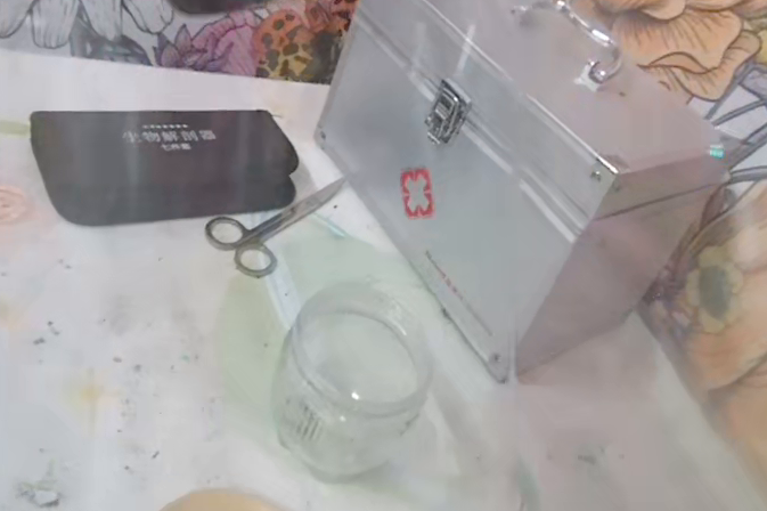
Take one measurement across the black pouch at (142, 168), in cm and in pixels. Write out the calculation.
Real size ≈ 18.7 cm
Opposite edges: (39, 169), (299, 167)
Size in pixels = √((299 − 39)² + (169 − 167)²) = 260 px
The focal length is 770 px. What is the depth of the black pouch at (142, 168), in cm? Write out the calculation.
Depth = focal length × real size / size in pixels = 770 × 18.7 / 260 = 55.4 cm
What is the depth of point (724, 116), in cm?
60.5
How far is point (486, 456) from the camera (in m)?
0.461
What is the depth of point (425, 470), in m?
0.437
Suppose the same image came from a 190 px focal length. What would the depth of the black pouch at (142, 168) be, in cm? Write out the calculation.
Depth = focal length × real size / size in pixels = 190 × 18.7 / 260 = 13.7 cm
